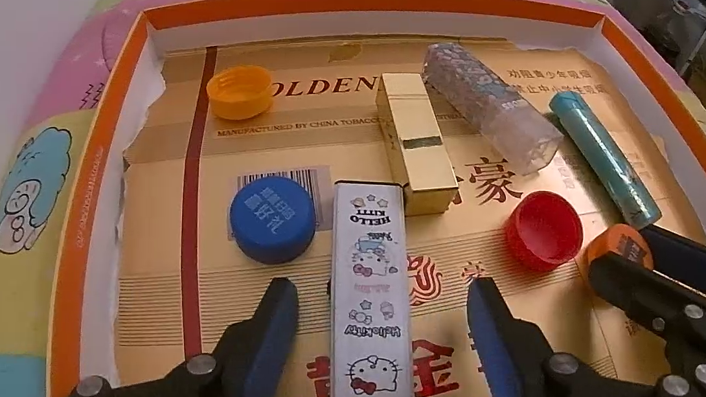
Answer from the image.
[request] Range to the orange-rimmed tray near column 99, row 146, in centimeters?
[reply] Estimated at 12.5 centimeters.
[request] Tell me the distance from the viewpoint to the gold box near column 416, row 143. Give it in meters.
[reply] Roughly 0.148 meters.
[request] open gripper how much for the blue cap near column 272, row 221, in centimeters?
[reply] Close to 3.0 centimeters.
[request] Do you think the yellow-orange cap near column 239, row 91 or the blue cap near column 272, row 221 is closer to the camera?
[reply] The blue cap, it seems.
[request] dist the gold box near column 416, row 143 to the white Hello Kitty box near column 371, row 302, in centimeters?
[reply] ~6.1 centimeters
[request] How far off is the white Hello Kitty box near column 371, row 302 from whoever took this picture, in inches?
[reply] Somewhere near 4.7 inches.
